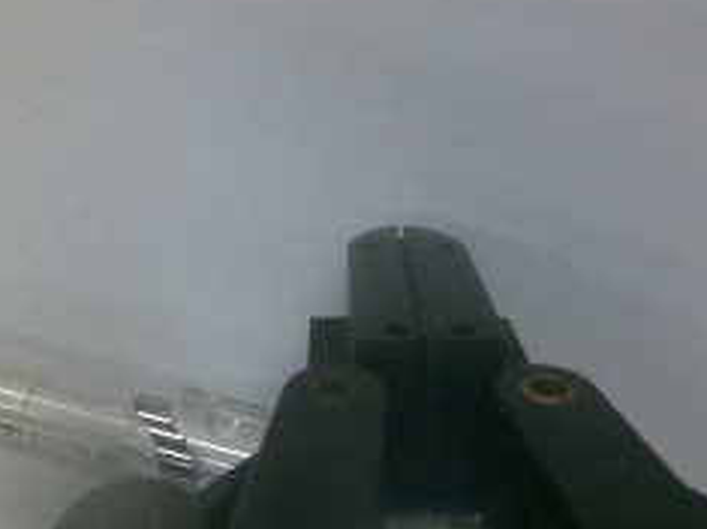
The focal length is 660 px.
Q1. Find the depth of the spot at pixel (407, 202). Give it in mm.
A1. 121

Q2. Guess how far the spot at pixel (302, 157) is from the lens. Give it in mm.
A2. 124

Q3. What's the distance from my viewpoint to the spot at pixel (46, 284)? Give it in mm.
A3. 117

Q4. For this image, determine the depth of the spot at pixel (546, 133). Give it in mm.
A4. 125

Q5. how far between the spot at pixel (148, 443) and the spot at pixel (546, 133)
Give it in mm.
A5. 89

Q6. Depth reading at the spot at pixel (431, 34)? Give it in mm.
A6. 133

